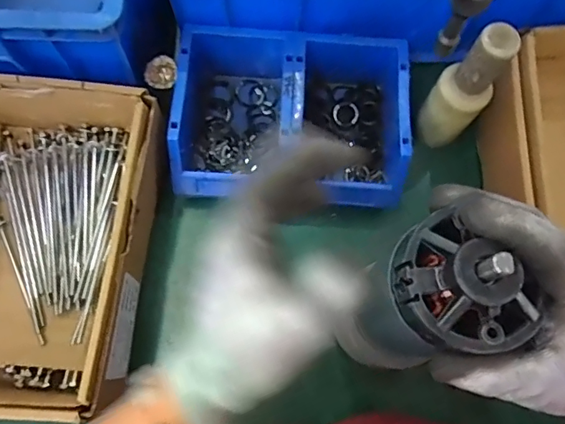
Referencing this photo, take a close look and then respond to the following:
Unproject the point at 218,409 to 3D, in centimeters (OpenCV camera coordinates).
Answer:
(-3.3, 10.3, 25.3)

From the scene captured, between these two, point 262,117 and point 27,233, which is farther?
point 262,117

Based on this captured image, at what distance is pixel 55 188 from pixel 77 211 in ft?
0.11

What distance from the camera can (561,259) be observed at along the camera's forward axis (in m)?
0.22

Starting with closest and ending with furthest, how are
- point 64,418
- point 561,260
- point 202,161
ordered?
point 561,260 < point 64,418 < point 202,161

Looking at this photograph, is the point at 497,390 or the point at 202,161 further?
the point at 202,161

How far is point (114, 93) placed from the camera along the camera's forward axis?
415mm

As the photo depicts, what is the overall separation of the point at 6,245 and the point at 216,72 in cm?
26.2

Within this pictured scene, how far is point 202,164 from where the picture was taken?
480mm

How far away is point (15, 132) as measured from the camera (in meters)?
0.47

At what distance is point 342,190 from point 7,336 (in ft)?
1.02

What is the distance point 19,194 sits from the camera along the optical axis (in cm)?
44.1

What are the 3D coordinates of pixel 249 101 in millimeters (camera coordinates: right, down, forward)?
(-35, -117, 514)

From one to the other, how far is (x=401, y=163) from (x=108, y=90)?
0.855 ft

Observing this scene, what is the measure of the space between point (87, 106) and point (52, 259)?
5.43 inches

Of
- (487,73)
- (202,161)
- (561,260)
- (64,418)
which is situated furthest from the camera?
(202,161)

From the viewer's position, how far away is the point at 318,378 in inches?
17.12

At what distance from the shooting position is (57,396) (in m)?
0.40

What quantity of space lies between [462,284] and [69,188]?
0.36m

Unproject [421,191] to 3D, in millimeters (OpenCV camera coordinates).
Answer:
(143, -21, 499)

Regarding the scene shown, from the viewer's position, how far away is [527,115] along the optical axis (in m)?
0.42

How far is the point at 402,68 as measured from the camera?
446 millimetres

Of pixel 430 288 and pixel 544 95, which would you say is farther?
pixel 544 95
